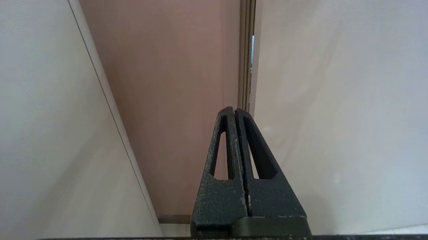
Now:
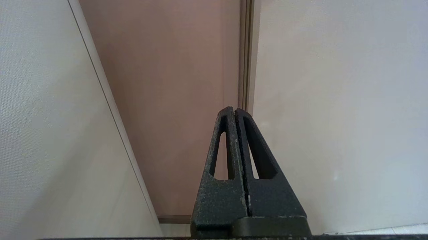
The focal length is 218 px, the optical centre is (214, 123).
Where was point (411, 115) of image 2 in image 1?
[413, 117]
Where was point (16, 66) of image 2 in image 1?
[15, 68]
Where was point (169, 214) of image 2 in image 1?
[169, 214]
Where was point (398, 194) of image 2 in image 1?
[399, 196]
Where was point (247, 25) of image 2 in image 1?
[248, 26]
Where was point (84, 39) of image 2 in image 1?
[83, 40]
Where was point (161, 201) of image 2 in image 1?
[161, 201]
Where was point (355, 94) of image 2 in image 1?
[357, 96]
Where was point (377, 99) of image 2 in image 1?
[378, 101]
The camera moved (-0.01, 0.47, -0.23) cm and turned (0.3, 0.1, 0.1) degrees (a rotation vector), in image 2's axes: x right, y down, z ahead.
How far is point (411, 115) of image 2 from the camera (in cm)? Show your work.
Match in image 1: (413, 117)
Lens distortion: small
Without the rotation = (413, 117) rotated by (-0.3, -0.1, -0.1) degrees = (412, 118)
Parallax in y = 118 - 115 = 3 px, too small to triangulate
Estimated depth ≈ 47.1 cm
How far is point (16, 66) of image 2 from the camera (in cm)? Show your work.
Match in image 1: (15, 68)
Lens distortion: small
Without the rotation = (15, 68) rotated by (-0.3, -0.1, -0.1) degrees = (14, 69)
Parallax in y = 69 - 66 = 3 px, too small to triangulate
Estimated depth ≈ 26.4 cm
